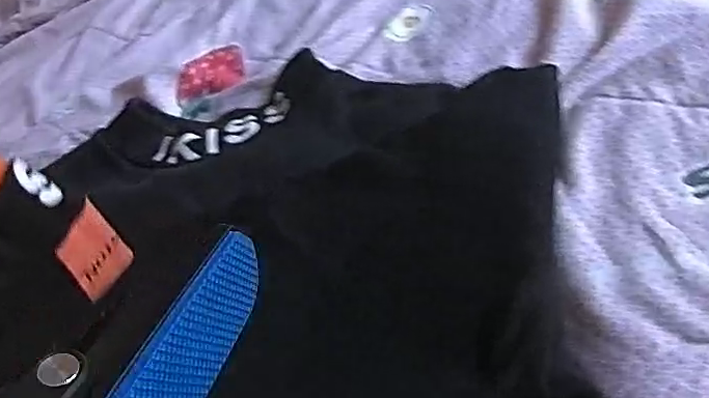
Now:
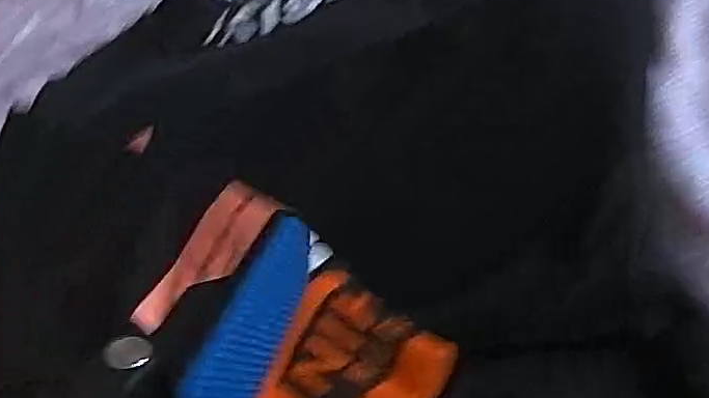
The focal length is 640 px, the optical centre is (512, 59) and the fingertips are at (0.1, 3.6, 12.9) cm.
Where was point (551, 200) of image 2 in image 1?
[469, 311]
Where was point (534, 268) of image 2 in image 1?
[454, 373]
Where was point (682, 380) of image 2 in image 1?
out of view
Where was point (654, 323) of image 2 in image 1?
out of view
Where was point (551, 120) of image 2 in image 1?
[467, 239]
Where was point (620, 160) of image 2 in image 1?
[527, 273]
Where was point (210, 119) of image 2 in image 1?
[162, 236]
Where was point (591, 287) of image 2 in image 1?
[507, 386]
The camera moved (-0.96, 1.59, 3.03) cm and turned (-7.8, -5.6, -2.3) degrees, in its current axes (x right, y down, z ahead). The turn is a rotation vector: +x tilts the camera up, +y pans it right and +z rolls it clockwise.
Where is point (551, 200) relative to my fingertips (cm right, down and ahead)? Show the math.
Same point in image 1: (469, 311)
Lens distortion: too large to triangulate
Depth ≈ 19.9 cm
Right of the camera = (x - centre x) × depth / focal length = (551 - 512) × 19.9 / 640 = 1.2 cm
Down from the camera = (y - centre y) × depth / focal length = (200 - 59) × 19.9 / 640 = 4.4 cm
From the fingertips = (right, down, depth) - fingertips = (1.2, 4.4, 19.9) - (0.1, 3.6, 12.9) = (1.1, 0.8, 7.0) cm
Between the fingers? no
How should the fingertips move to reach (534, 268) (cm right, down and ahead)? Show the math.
Same point in image 1: (454, 373)
Lens distortion: too large to triangulate
Depth ≈ 18.4 cm
Right of the camera ≈ 0.6 cm
Down from the camera ≈ 6.3 cm
From the fingertips = (right, down, depth) - fingertips = (0.6, 6.3, 18.4) - (0.1, 3.6, 12.9) = (0.5, 2.7, 5.5) cm
Between the fingers? no
